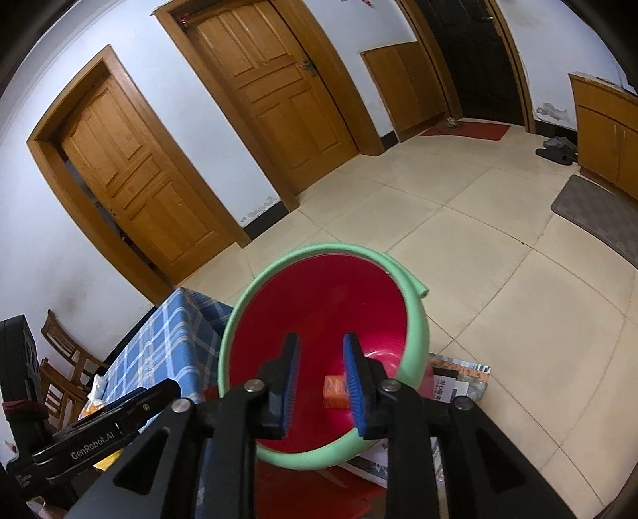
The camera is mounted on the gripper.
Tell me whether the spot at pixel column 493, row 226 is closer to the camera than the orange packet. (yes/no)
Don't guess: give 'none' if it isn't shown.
no
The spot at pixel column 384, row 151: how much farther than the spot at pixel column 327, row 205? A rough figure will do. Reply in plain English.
It's 25 cm farther away.
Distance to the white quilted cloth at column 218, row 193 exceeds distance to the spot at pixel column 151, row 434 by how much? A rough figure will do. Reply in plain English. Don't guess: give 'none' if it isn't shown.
none
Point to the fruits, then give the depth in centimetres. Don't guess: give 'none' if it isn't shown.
none
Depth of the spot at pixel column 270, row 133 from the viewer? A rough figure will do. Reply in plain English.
Looks like 164 cm.
